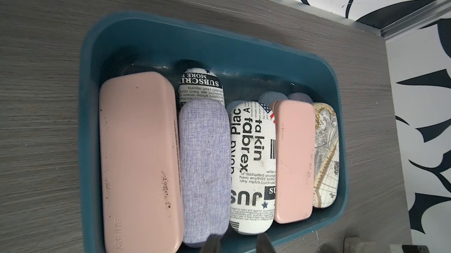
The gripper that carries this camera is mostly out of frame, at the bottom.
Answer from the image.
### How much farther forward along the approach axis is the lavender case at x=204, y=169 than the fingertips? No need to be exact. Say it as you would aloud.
eleven centimetres

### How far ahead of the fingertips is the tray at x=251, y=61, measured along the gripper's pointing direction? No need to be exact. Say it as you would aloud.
twenty-four centimetres

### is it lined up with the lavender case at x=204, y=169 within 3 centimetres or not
no

